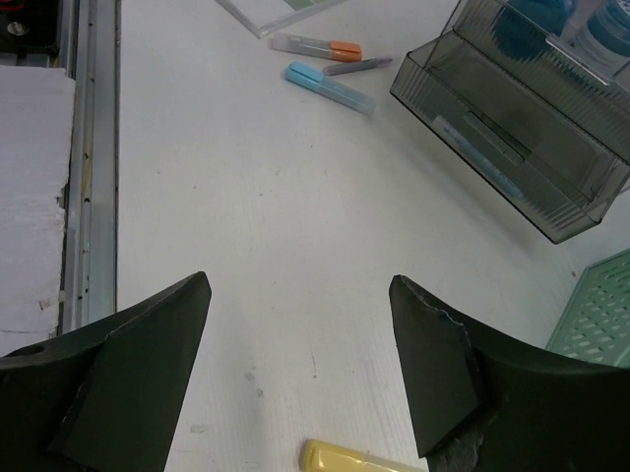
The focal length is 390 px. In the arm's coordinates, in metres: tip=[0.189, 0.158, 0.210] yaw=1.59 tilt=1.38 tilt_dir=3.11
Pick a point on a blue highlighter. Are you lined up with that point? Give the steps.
Blue highlighter: pixel (331, 86)
Going straight down, the gripper lands at: (249, 370)
Offset right in the image ~ 0.067 m
Offset up in the image ~ 0.334 m
Image right, in the arm's axes = (cos(yaw), sin(yaw)) = (cos(1.59), sin(1.59)) = (-0.019, 1.000)
Image up, in the arm's axes = (-sin(yaw), cos(yaw)) = (-1.000, -0.019)
Move = offset right * image right + offset up * image up = 0.067 * (-0.019, 1.000) + 0.334 * (-1.000, -0.019) = (-0.335, 0.061) m
Target = tip + move = (0.189, 0.158) + (-0.335, 0.061) = (-0.146, 0.219) m
Length of the move = sqrt((-0.335)**2 + 0.061**2) = 0.341 m
Lined up (within 0.02 m)? 0.341 >= 0.02, so no
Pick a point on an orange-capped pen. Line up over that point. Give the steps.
Orange-capped pen: pixel (315, 46)
Going straight down, the gripper lands at: (249, 370)
Offset right in the image ~ 0.048 m
Offset up in the image ~ 0.401 m
Image right, in the arm's axes = (cos(yaw), sin(yaw)) = (cos(1.59), sin(1.59)) = (-0.019, 1.000)
Image up, in the arm's axes = (-sin(yaw), cos(yaw)) = (-1.000, -0.019)
Move = offset right * image right + offset up * image up = 0.048 * (-0.019, 1.000) + 0.401 * (-1.000, -0.019) = (-0.402, 0.040) m
Target = tip + move = (0.189, 0.158) + (-0.402, 0.040) = (-0.213, 0.198) m
Length of the move = sqrt((-0.402)**2 + 0.040**2) = 0.404 m
Already lined up (within 0.02 m)? 0.404 >= 0.02, so no
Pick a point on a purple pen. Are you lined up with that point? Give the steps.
Purple pen: pixel (358, 67)
Going straight down, the gripper lands at: (249, 370)
Offset right in the image ~ 0.107 m
Offset up in the image ~ 0.386 m
Image right, in the arm's axes = (cos(yaw), sin(yaw)) = (cos(1.59), sin(1.59)) = (-0.019, 1.000)
Image up, in the arm's axes = (-sin(yaw), cos(yaw)) = (-1.000, -0.019)
Move = offset right * image right + offset up * image up = 0.107 * (-0.019, 1.000) + 0.386 * (-1.000, -0.019) = (-0.388, 0.100) m
Target = tip + move = (0.189, 0.158) + (-0.388, 0.100) = (-0.199, 0.258) m
Length of the move = sqrt((-0.388)**2 + 0.100**2) = 0.401 m
Lined up (within 0.02 m)? 0.401 >= 0.02, so no
